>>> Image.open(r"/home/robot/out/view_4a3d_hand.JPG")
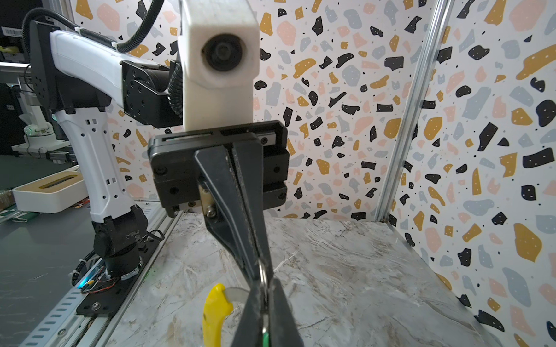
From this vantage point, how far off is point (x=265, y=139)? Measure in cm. 17.0 cm.
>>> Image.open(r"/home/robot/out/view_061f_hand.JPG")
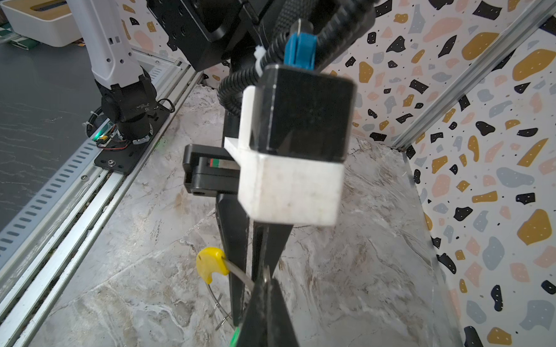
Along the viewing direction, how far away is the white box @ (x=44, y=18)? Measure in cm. 49.2 cm.
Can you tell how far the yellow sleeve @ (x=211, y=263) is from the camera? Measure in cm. 13.5 cm.
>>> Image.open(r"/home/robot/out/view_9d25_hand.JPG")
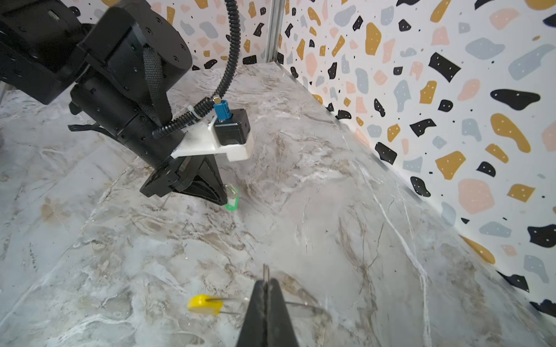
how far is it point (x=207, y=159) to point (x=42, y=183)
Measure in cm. 29.9 cm.
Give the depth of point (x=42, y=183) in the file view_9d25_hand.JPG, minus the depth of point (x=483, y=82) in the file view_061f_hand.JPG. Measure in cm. -24.7 cm.
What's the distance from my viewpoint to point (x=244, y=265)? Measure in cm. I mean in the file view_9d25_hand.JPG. 31.0 cm.
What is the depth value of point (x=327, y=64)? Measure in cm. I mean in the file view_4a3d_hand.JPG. 66.1 cm.
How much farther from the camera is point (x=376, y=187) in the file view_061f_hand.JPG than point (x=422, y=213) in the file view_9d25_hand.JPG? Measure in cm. 18.6 cm.
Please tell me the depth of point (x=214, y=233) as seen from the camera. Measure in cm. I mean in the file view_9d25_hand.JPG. 33.1 cm.
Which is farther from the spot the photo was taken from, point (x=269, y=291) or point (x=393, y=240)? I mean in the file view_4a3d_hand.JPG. Point (x=393, y=240).
